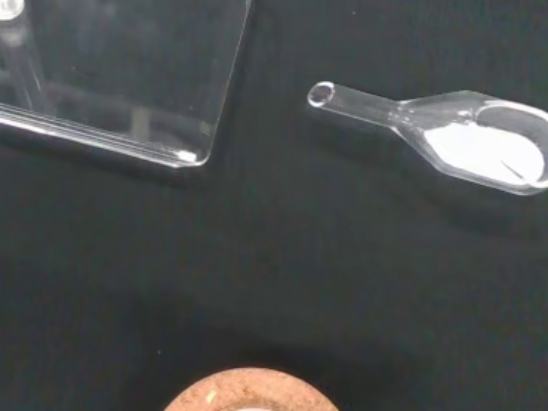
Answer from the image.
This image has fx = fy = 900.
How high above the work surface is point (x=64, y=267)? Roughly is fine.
It's 0cm up.
